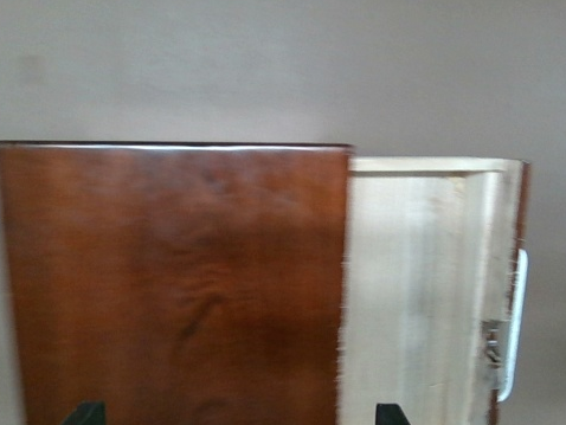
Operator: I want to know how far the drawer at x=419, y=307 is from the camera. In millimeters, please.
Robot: 458mm.
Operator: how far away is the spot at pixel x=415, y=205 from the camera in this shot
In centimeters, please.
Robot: 44.0cm.
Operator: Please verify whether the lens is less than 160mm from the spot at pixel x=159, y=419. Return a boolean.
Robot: False
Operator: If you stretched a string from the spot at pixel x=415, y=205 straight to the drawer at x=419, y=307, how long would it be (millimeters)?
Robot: 104mm.
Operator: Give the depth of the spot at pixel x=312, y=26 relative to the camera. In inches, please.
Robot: 20.6in.
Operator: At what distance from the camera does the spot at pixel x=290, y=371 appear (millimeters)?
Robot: 358mm.
